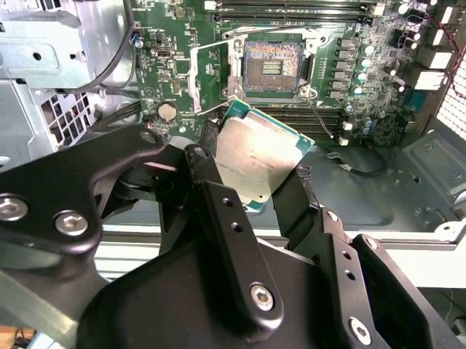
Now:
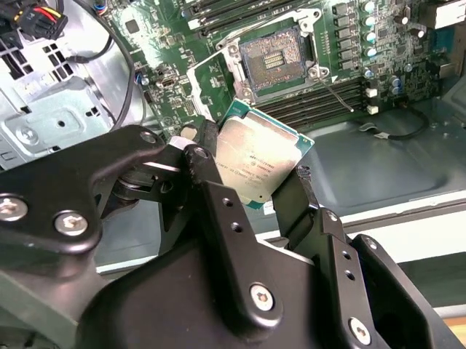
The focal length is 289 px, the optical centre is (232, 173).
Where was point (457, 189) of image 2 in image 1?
[398, 230]
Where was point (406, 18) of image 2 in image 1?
[394, 71]
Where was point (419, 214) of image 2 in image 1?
hidden
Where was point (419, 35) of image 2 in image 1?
[400, 90]
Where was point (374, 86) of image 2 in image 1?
[350, 121]
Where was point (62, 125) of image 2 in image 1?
[38, 58]
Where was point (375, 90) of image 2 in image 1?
[350, 125]
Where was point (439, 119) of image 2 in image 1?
[395, 167]
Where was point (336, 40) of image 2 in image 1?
[332, 69]
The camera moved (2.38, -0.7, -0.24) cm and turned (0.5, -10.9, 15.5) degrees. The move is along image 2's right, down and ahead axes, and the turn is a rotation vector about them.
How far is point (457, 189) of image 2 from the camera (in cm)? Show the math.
Same point in image 1: (398, 230)
Lens distortion: small
Without the rotation = (398, 230) rotated by (-0.5, 10.9, -15.5) degrees = (493, 180)
Shift in x = 493 − 457 = 36 px
Pixels from centre = 493 − 232 = 261 px
Depth = (focal length × move right − pixels from centre × move ahead) / shift = (289 × 2.38 − 261 × (-0.24)) / 36 = (687.82 − (-62.64)) / 36 = 750.46 / 36 = 20.8 cm
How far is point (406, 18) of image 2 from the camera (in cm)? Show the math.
Same point in image 1: (394, 71)
Lens distortion: small
Without the rotation = (394, 71) rotated by (-0.5, 10.9, -15.5) degrees = (435, 9)
Shift in x = 435 − 406 = 29 px
Pixels from centre = 435 − 232 = 203 px
Depth = (focal length × move right − pixels from centre × move ahead) / shift = (289 × 2.38 − 203 × (-0.24)) / 29 = (687.82 − (-48.72)) / 29 = 736.54 / 29 = 25.4 cm
